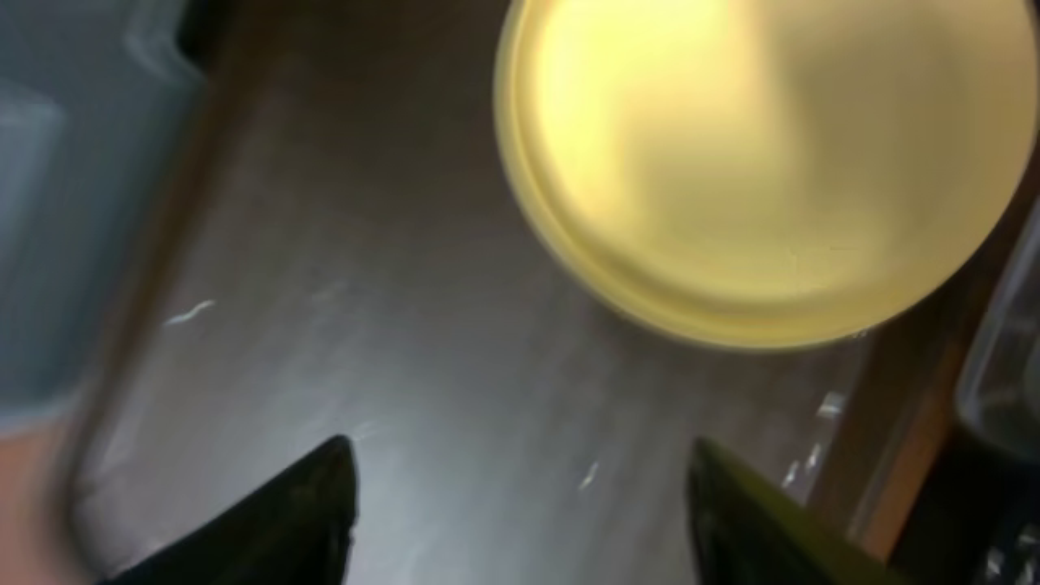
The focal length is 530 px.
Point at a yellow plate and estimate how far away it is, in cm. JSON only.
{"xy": [767, 148], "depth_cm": 20.6}
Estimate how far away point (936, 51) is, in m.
0.18
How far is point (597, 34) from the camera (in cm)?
21.2
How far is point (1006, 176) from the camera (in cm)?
17.9
